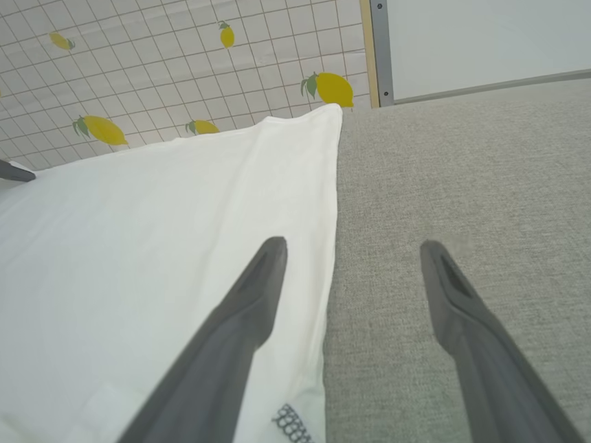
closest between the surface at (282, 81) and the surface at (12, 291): the surface at (12, 291)
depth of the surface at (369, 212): 19.6 cm
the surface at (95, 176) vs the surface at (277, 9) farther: the surface at (277, 9)
